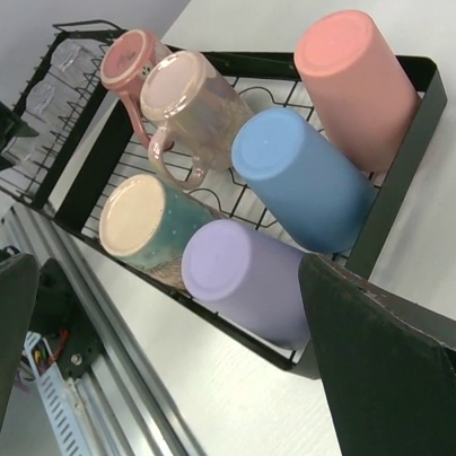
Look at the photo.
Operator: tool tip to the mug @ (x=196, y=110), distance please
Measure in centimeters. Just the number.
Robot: 30.6
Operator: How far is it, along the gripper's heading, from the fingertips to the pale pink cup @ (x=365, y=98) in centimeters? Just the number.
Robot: 18.9
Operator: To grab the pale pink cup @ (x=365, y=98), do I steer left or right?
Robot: right
